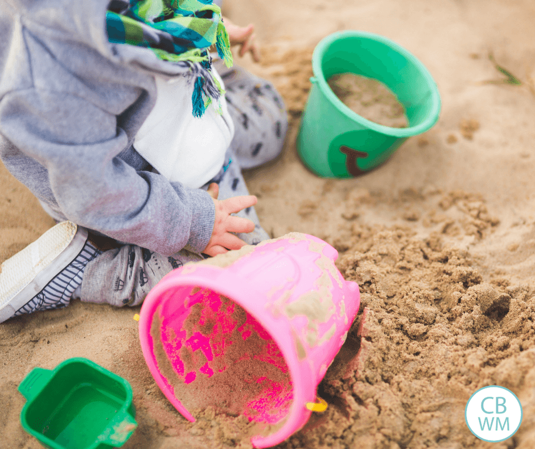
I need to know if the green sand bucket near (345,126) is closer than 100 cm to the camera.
yes
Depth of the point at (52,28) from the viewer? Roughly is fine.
35 cm
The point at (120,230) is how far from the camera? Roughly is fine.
42 cm
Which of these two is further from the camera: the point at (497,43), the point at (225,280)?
the point at (497,43)
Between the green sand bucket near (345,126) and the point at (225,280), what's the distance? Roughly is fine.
26 cm
